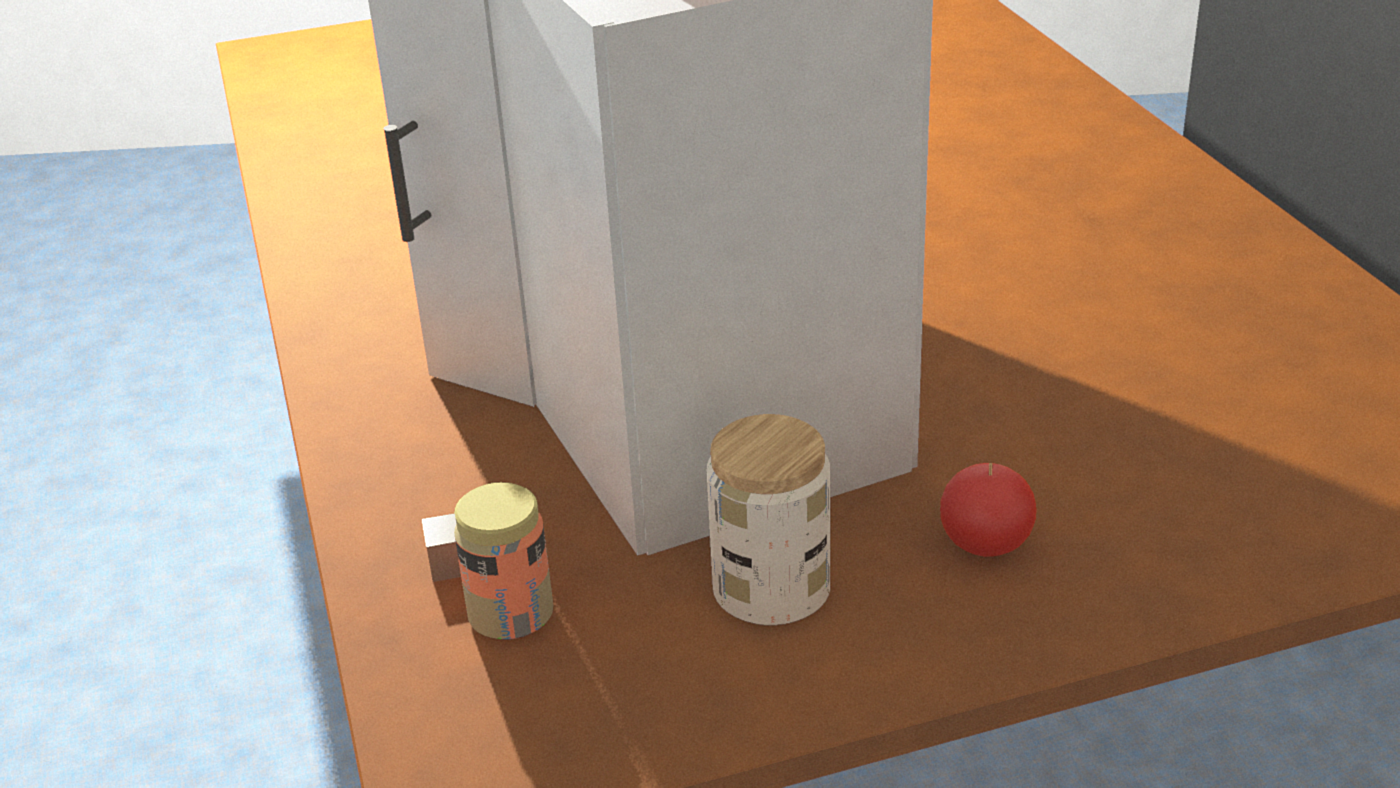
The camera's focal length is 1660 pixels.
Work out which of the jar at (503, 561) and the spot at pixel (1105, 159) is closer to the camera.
The jar at (503, 561), by the look of it.
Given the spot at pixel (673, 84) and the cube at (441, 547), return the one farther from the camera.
The cube at (441, 547) is the farther one.
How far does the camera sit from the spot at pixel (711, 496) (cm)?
Estimated at 120 cm.
